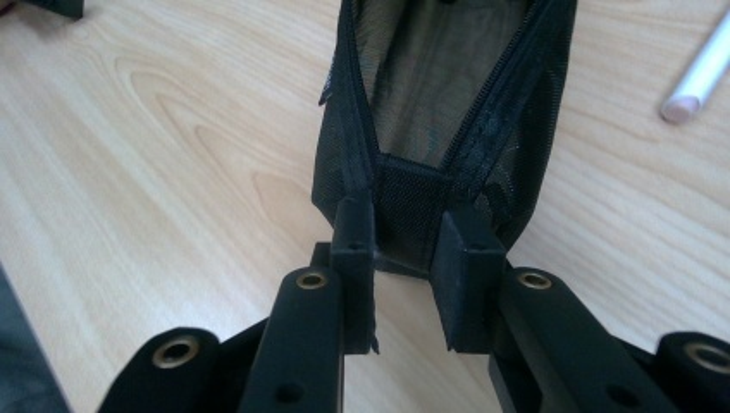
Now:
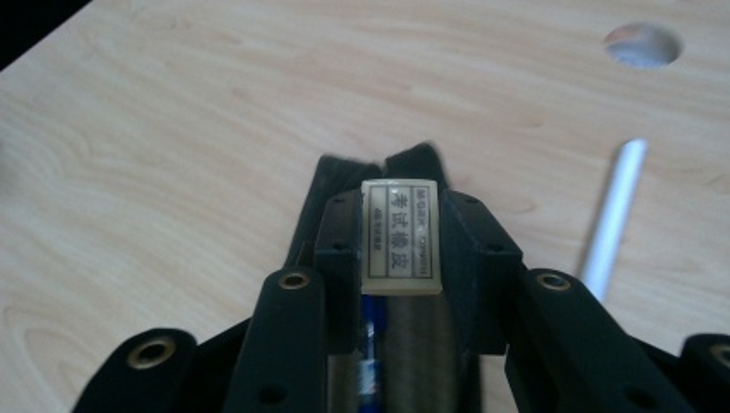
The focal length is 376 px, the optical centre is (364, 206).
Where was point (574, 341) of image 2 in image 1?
on the gripper
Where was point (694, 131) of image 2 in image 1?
out of view
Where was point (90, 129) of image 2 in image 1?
out of view
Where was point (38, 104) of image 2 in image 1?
out of view
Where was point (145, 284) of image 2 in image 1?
[237, 45]
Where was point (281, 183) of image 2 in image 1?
out of view
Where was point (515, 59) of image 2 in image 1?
out of view
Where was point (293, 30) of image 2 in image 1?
out of view
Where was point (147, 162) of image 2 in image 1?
out of view
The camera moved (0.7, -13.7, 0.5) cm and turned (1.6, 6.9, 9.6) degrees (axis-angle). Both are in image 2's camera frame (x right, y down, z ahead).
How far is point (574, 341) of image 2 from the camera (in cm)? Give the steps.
Same point in image 1: it moves with the camera, so can't triangulate
Estimated depth ≈ 5.6 cm
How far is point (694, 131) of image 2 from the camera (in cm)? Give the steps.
Same point in image 1: out of view, so can't triangulate
Estimated depth ≈ 23.8 cm
